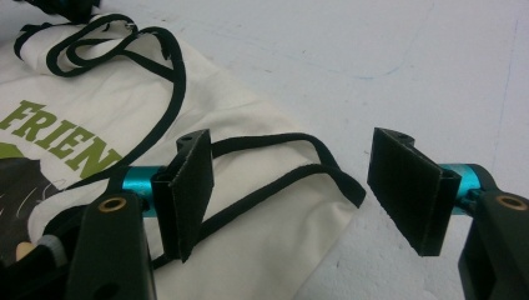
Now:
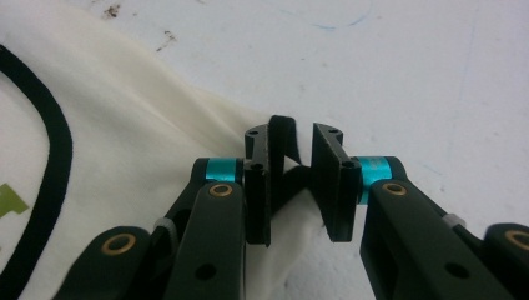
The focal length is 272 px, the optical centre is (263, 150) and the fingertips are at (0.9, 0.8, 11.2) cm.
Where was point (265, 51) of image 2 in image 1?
[316, 98]
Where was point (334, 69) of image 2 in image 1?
[374, 106]
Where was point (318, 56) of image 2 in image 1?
[360, 98]
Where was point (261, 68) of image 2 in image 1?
[313, 109]
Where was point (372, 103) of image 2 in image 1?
[410, 129]
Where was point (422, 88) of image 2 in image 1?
[458, 115]
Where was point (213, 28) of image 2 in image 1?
[278, 86]
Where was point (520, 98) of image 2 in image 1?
out of view
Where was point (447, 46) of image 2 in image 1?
[482, 81]
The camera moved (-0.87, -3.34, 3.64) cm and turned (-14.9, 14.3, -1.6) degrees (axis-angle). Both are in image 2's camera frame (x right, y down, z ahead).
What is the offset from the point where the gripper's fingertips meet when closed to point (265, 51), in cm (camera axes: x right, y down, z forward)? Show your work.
Same point in image 1: (316, 98)
Lens distortion: small
With the camera's turn undone = (316, 98) rotated by (14.9, -14.3, 1.6) degrees = (251, 21)
Disparity in y = 21 - 51 = -30 px
Pixels from centre = 21 - 150 = -129 px
Depth = (focal length * move down - pixels from centre * move ahead) / disparity = (272 * (-3.34) - (-129) * 3.64) / (-30) = (-908.48 - (-469.56)) / (-30) = -438.92 / (-30) = 14.6 cm
Right of the camera = (x - centre x) * depth / focal length = (265 - 263) * 14.6 / 272 = 0.1 cm
Down from the camera = (y - centre y) * depth / focal length = (51 - 150) * 14.6 / 272 = -5.3 cm
From the fingertips = (right, down, depth) - fingertips = (0.1, -5.3, 14.6) - (0.9, 0.8, 11.2) = (-0.8, -6.1, 3.4) cm
Between the fingers? no
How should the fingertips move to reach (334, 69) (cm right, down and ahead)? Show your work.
Same point in image 1: (374, 106)
Lens distortion: small
With the camera's turn undone = (374, 106) rotated by (14.9, -14.3, 1.6) degrees = (308, 36)
Disparity in y = 36 - 69 = -33 px
Pixels from centre = 36 - 150 = -114 px
Depth = (focal length * move down - pixels from centre * move ahead) / disparity = (272 * (-3.34) - (-114) * 3.64) / (-33) = (-908.48 - (-414.96)) / (-33) = -493.52 / (-33) = 15.0 cm
Right of the camera = (x - centre x) * depth / focal length = (334 - 263) * 15.0 / 272 = 3.9 cm
Down from the camera = (y - centre y) * depth / focal length = (69 - 150) * 15.0 / 272 = -4.5 cm
From the fingertips = (right, down, depth) - fingertips = (3.9, -4.5, 15.0) - (0.9, 0.8, 11.2) = (3.0, -5.3, 3.8) cm
Between the fingers? no
